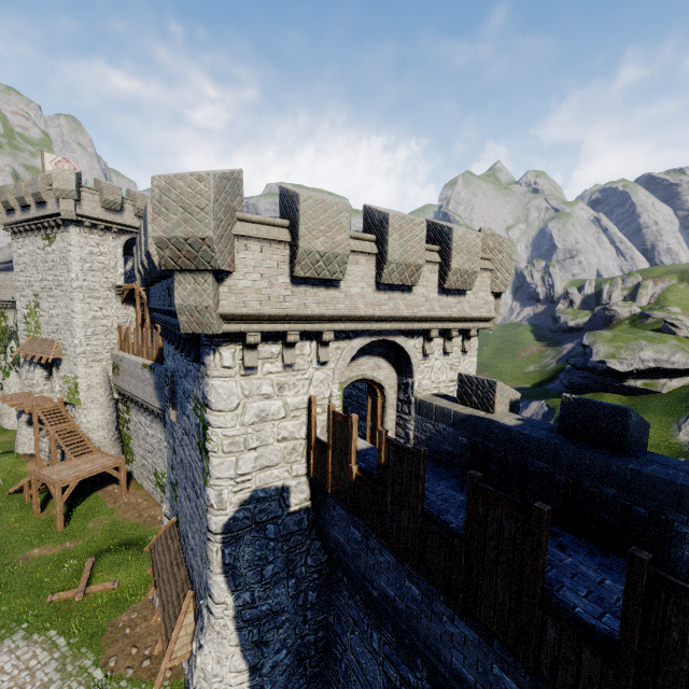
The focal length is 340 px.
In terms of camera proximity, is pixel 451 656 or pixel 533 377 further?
pixel 533 377

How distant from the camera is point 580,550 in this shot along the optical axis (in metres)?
6.69

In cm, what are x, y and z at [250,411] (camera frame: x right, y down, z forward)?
(-232, 166, 848)

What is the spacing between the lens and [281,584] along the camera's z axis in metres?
9.27

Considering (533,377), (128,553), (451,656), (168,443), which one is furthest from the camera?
(533,377)

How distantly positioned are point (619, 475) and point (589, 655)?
4061mm

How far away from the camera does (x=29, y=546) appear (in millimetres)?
20188

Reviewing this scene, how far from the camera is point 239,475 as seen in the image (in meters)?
8.49

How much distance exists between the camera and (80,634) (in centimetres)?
1512

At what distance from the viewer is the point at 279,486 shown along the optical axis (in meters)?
9.12

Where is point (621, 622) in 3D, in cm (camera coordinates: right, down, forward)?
(281, 282, 349)

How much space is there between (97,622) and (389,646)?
15.6 m

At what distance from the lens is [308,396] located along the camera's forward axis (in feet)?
30.6

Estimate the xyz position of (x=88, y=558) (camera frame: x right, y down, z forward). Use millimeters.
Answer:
(-14044, 11737, 18922)

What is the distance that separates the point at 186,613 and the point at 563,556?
1074cm

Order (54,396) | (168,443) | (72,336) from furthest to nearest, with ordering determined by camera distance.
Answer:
(54,396)
(72,336)
(168,443)

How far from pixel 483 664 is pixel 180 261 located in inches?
343

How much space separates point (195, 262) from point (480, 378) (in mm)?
8029

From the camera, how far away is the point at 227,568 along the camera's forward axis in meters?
8.58

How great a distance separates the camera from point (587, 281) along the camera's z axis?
78.6 meters

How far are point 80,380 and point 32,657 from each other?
17689mm

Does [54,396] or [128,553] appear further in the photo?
[54,396]

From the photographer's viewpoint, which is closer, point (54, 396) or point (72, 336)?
point (72, 336)
